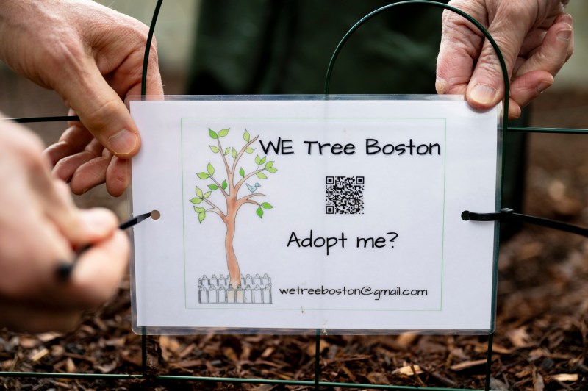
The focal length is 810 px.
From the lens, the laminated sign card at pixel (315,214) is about forty-eight centimetres away.
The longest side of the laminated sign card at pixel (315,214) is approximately twenty-one centimetres.
